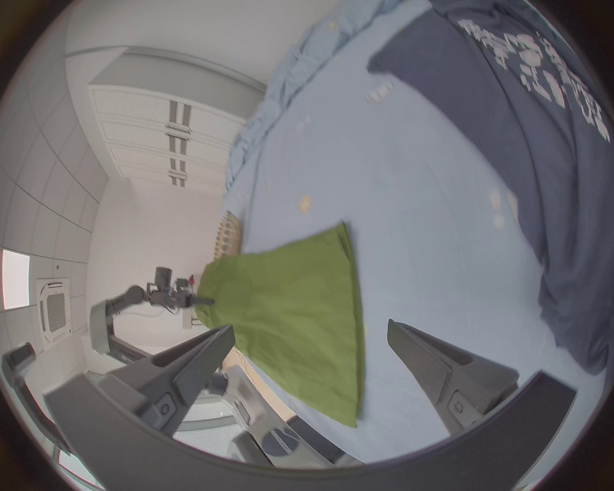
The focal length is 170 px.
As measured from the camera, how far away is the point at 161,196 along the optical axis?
6.745 ft

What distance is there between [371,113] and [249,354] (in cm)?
51.8

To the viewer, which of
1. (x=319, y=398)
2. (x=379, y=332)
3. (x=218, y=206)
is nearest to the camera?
(x=379, y=332)

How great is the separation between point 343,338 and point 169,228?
3304 mm

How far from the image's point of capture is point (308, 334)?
0.24 metres

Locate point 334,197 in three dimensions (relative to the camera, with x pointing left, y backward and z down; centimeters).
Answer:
(-4.5, -25.4, -7.7)

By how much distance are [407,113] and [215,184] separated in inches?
97.10

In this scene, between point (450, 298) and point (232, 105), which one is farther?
point (232, 105)

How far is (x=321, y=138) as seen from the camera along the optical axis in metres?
0.30

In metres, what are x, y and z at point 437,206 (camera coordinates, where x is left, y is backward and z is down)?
(-0.129, -0.135, -0.039)

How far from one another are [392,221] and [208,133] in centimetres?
171.0

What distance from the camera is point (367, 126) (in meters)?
0.21

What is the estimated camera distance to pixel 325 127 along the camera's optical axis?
298 mm

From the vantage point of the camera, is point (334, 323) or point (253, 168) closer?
point (334, 323)

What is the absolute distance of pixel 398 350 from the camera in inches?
2.88

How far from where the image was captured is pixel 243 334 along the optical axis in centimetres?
35.8

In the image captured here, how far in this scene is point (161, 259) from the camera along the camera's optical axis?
2556 millimetres

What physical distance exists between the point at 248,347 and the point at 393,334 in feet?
1.18

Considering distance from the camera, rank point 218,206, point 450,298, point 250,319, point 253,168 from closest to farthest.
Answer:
point 450,298 → point 250,319 → point 253,168 → point 218,206

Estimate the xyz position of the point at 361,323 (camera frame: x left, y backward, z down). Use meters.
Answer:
(-0.068, -0.186, 0.093)

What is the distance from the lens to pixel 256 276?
38.4 centimetres

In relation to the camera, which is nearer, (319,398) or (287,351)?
(319,398)

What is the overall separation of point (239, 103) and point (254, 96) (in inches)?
8.62
